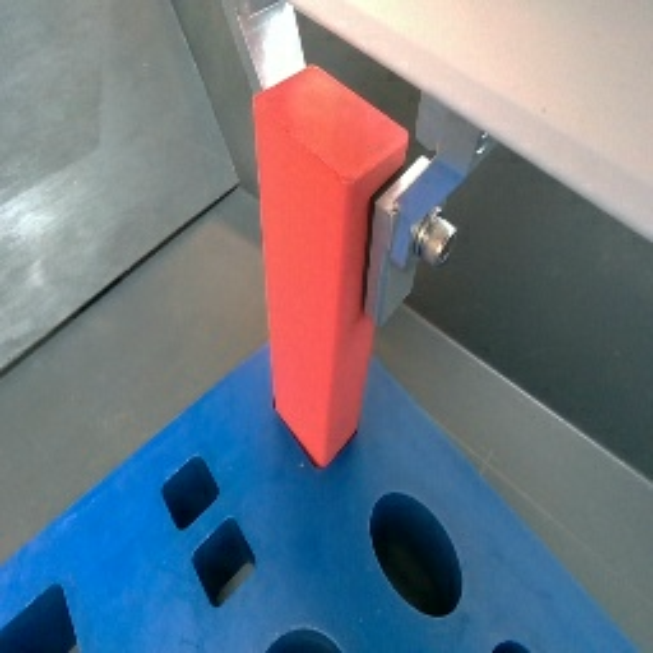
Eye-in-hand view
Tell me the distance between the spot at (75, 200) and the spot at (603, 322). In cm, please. Just about 39.0 cm.
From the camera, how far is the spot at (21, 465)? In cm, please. Its depth is about 26.1 cm.
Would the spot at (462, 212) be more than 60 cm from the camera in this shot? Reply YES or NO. NO
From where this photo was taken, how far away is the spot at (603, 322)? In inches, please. Looks like 9.1 in.
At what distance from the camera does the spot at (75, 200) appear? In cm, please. That's 32.8 cm.
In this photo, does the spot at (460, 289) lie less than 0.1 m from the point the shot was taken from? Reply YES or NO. NO
